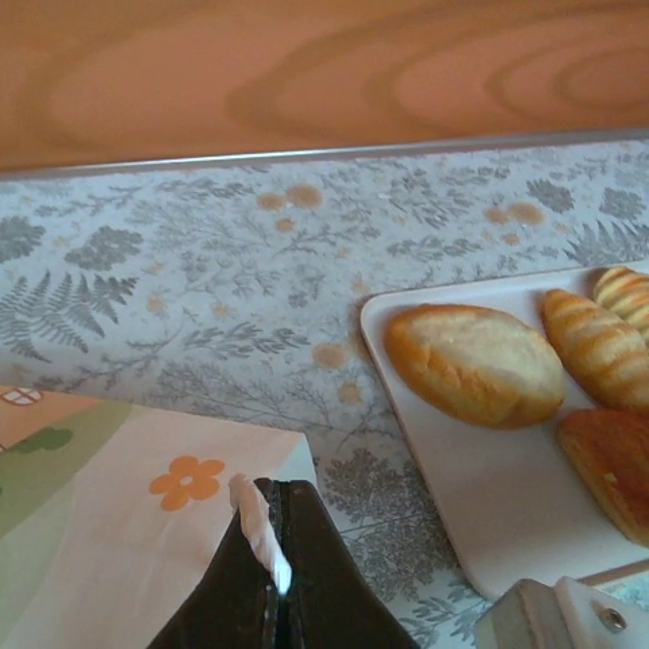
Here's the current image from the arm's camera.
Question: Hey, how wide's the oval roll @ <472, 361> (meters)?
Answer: 0.092 m

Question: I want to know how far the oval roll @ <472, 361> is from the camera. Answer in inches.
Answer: 15.8 in

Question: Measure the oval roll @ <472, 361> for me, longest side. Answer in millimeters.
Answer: 143 mm

